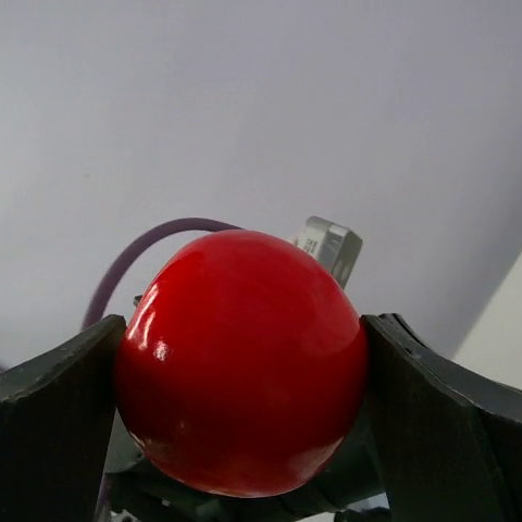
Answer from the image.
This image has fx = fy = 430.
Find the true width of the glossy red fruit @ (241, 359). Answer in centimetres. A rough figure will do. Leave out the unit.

7

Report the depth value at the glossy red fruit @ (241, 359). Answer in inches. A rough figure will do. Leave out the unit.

4

